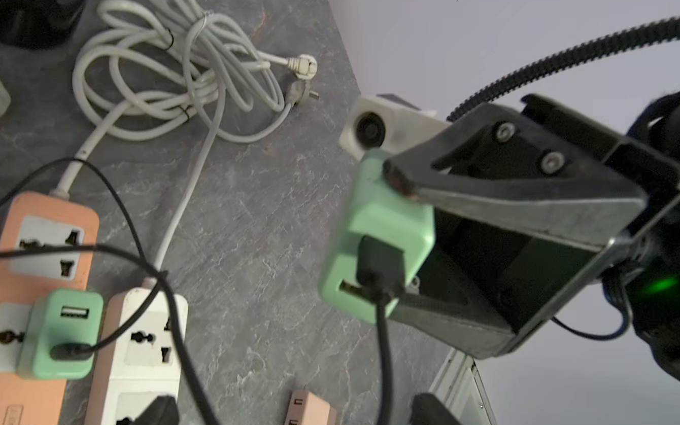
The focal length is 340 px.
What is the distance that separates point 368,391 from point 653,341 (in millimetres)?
322

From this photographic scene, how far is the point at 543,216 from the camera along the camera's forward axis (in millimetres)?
110

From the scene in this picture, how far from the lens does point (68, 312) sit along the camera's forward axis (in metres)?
0.150

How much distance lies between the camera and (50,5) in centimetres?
20.8

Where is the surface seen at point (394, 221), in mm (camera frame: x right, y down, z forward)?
(14, 2, 96)

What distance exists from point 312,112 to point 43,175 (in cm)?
36.7

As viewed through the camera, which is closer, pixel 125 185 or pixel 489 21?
pixel 125 185

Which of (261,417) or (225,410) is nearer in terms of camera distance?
(225,410)

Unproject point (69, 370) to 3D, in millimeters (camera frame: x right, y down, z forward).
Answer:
(-129, 71, 143)

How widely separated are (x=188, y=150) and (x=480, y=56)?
0.519 metres

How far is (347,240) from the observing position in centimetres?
10.1

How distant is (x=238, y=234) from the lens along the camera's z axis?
0.343m

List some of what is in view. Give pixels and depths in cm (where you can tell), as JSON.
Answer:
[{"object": "black charging wire", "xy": [385, 343]}, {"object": "mint-green charger block", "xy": [368, 213], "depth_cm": 9.6}, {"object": "orange power strip", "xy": [45, 395], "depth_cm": 16.4}]

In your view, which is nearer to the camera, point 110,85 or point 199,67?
point 110,85

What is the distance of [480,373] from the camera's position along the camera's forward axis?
74.8 cm

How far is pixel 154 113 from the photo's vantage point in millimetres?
281

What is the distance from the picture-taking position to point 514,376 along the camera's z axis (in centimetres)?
71.7

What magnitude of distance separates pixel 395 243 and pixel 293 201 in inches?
13.37
